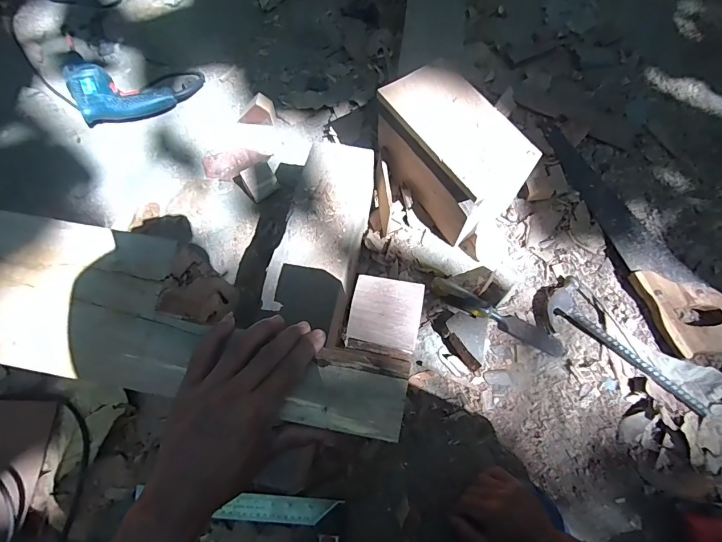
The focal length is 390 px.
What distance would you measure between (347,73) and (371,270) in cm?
47.0

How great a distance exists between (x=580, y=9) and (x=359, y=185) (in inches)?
30.01

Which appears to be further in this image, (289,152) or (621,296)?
(289,152)

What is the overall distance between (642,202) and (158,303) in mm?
823

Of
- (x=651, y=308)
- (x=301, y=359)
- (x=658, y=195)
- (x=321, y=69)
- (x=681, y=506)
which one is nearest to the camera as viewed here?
(x=301, y=359)

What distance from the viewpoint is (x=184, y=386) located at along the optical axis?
30.5 cm

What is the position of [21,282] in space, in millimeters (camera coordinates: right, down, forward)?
(-309, 11, 363)

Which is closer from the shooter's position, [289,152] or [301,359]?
[301,359]

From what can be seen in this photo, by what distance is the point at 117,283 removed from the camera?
35.7 cm

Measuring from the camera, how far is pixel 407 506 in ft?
1.793

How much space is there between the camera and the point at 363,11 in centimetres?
91.4

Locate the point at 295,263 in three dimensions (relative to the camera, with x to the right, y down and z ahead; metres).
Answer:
(-0.092, -0.010, 0.553)

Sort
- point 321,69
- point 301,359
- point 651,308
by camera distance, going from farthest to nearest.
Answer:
point 321,69
point 651,308
point 301,359

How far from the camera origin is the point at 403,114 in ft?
1.987

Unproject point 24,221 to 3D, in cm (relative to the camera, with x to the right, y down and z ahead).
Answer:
(-32.6, -4.7, 38.9)

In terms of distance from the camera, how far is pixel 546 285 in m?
0.672

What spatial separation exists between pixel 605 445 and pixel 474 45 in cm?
82.1

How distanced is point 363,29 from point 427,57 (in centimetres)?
19.5

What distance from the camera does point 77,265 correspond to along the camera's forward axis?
14.47 inches

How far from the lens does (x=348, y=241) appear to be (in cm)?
56.4

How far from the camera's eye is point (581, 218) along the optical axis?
2.315 feet

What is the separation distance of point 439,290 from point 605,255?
31.3 centimetres
